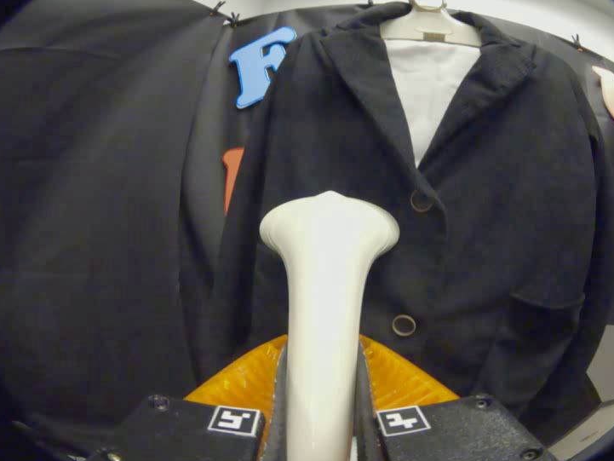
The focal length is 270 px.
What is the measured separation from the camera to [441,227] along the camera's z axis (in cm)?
20.7

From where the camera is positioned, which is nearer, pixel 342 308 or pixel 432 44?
pixel 342 308

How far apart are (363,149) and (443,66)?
161mm

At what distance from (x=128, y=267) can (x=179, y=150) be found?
17.01 inches

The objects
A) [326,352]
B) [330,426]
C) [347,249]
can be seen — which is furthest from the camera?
[347,249]

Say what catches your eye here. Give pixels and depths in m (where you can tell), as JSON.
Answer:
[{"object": "pale hanger", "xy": [428, 24]}, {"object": "garment steamer", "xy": [325, 325], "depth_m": 0.116}, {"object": "jacket", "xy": [456, 224], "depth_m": 0.203}]

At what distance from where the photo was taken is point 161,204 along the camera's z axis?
73.7 centimetres

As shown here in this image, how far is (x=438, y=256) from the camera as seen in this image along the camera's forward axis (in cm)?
20.6

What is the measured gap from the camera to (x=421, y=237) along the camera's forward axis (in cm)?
21.5

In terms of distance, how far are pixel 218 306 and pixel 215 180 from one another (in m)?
0.586

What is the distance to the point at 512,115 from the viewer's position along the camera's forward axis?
7.14 inches

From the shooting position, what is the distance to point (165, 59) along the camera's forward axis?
2.030 ft

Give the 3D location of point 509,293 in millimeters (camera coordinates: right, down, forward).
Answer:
(167, 62, 176)

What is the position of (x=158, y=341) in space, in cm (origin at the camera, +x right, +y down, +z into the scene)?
(-49.3, 41.4, 73.1)

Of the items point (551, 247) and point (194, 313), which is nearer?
point (551, 247)

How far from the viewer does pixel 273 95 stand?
311 mm

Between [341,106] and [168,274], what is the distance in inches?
30.08

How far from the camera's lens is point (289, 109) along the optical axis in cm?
27.9
